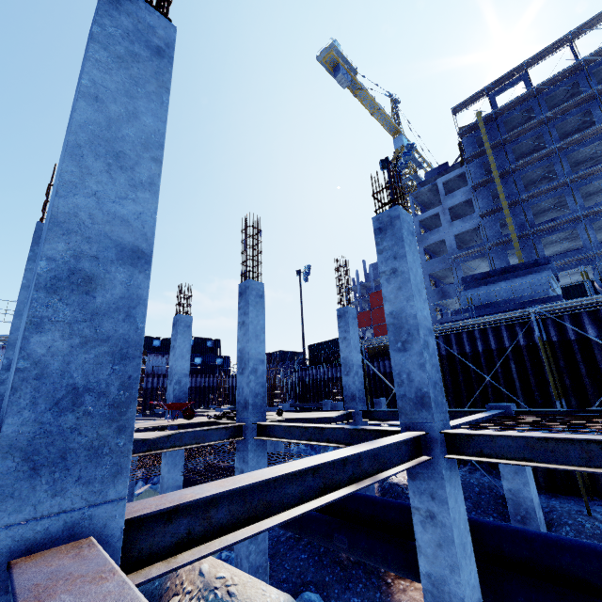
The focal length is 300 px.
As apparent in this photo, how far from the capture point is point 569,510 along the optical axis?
9.08 metres

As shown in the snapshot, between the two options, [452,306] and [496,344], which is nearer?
[496,344]

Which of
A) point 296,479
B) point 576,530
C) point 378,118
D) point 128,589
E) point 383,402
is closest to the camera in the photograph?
point 128,589

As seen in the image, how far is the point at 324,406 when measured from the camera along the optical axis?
25094 millimetres

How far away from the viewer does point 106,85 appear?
2.29 meters

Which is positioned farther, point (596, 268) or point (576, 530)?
point (596, 268)

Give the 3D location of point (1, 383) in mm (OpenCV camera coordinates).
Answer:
(-4973, 1366, 4996)

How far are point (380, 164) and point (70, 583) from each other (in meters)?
21.3

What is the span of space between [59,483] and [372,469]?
10.9 ft

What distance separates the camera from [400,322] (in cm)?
547

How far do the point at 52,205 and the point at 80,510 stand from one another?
69.5 inches

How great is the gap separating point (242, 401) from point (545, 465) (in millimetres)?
6640

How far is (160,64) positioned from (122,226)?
66.6 inches

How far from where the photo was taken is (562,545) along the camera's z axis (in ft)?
17.3

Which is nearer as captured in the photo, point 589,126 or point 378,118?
point 589,126

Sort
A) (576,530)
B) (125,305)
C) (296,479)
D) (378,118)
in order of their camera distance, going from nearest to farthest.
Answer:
(125,305)
(296,479)
(576,530)
(378,118)

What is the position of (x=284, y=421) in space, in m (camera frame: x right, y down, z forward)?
(-0.51, 3.71, 9.24)

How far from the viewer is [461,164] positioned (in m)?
40.2

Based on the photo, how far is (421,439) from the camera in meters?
4.84

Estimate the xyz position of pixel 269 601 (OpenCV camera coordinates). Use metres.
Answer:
(-0.39, 3.70, 3.70)

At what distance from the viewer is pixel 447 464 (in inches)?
185

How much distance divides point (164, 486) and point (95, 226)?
1195cm

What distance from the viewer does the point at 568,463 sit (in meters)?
3.80
